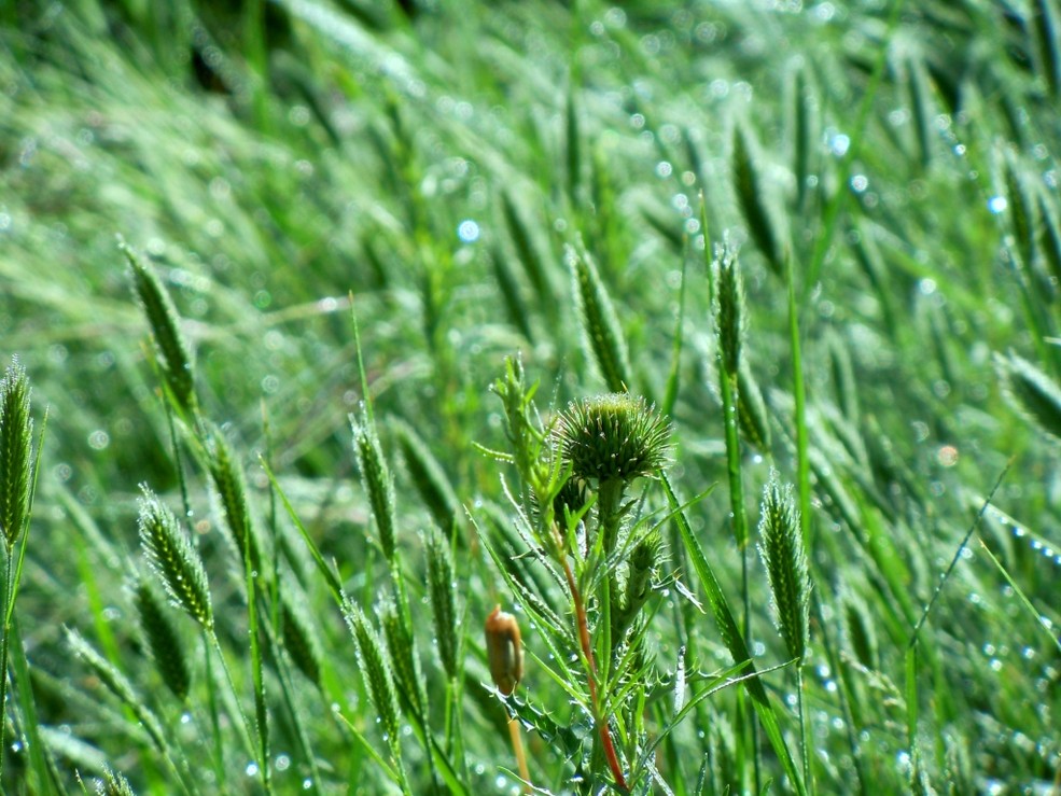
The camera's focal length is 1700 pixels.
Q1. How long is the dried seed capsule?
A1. roughly 2.2 centimeters

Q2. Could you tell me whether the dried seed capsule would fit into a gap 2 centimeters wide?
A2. yep

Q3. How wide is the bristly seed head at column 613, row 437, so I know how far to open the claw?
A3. roughly 2.4 centimeters

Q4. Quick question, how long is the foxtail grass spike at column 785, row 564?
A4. roughly 4.2 centimeters

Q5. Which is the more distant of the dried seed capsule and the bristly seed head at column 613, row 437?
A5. the dried seed capsule

